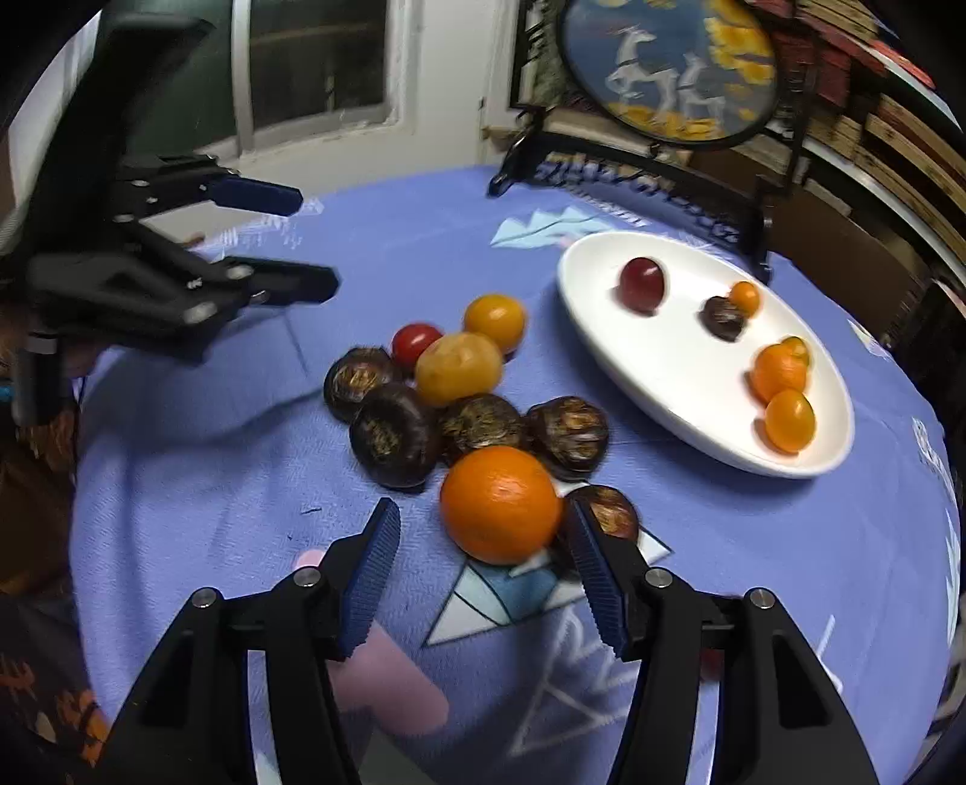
Carrying the blue cloth near (216, 473) to the red fruit near (642, 276) means a horizontal move to the right in the frame.
Which way the big orange near (501, 508) moves to reach the white plate near (682, 374), left or right in the image: right.
the big orange near (501, 508) is the destination; in depth from the camera, the white plate near (682, 374) goes closer
In image terms, the vertical direction the white plate near (682, 374) must move to reach the big orange near (501, 508) is down.
Judged by distance to the camera, the big orange near (501, 508) versus the red fruit near (642, 276) is closer.
With the red fruit near (642, 276) as reference, camera depth of the blue cloth near (216, 473): closer.
